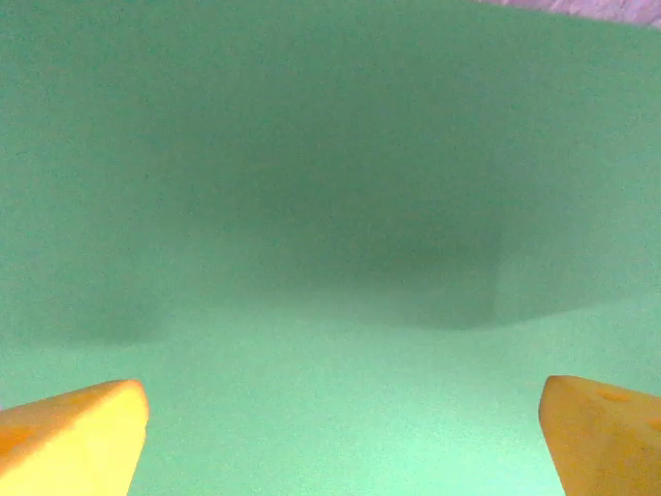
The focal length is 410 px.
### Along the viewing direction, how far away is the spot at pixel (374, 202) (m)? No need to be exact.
0.10 metres

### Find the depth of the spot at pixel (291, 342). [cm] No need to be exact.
11 centimetres

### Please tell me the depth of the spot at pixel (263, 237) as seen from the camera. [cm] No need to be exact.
10 centimetres

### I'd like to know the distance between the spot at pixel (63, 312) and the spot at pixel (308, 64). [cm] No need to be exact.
9 centimetres

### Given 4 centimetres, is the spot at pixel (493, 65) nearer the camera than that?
No

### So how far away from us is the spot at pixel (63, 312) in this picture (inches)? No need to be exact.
4 inches

